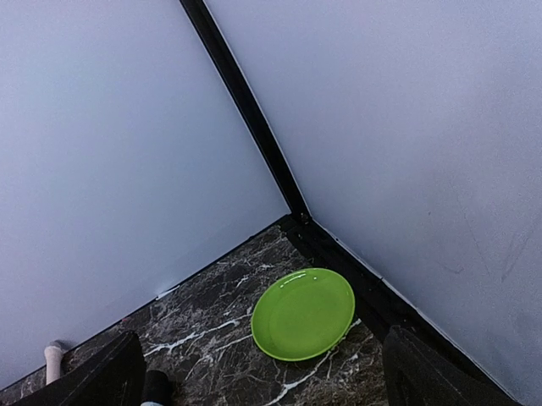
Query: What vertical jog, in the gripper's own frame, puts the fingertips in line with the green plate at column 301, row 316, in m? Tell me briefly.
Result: You'd move 0.221 m down.
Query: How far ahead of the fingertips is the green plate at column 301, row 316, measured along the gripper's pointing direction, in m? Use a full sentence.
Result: The forward distance from the fingertips along the gripper's pointing direction to the green plate is 0.216 m.
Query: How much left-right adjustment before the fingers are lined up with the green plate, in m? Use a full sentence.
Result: Taken left-right from the claw, the green plate is located 0.053 m right.
